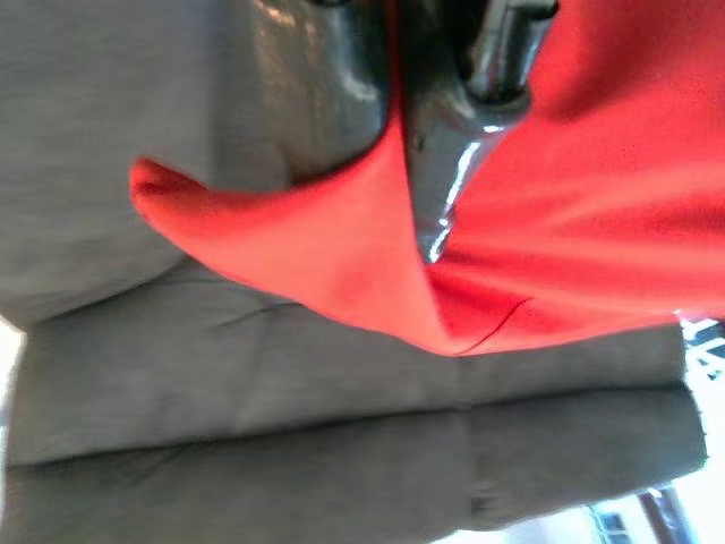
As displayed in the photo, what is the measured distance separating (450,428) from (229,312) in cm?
46.5

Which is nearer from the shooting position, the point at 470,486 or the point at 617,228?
the point at 617,228

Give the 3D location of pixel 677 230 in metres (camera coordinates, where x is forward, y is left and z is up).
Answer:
(0.112, -0.077, 0.010)

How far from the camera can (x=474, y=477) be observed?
83.8 centimetres

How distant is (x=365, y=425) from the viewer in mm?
804

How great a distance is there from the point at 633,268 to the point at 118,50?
0.382 metres

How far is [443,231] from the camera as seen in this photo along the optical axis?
0.075 m

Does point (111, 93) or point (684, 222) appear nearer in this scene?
point (684, 222)

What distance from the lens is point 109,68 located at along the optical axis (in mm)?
350

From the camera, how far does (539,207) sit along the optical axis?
109 mm

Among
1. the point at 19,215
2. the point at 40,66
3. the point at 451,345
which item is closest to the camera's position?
the point at 451,345

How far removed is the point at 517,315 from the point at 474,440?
2.665 feet

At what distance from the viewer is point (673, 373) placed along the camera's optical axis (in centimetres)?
104.6

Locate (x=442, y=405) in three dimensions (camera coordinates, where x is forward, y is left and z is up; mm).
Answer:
(864, -146, -257)

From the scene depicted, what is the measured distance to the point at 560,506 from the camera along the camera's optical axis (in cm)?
87.4

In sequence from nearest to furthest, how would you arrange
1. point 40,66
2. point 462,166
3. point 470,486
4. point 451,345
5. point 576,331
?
point 462,166
point 451,345
point 576,331
point 40,66
point 470,486

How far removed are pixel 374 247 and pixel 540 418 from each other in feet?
3.067

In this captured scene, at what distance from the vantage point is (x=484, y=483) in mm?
839

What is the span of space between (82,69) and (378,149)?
37.9cm

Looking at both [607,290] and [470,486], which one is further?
[470,486]

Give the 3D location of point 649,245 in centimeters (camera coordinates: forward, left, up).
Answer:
(11.5, -7.2, 0.6)

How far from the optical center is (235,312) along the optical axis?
0.691 m

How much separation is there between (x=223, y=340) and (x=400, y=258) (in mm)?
641
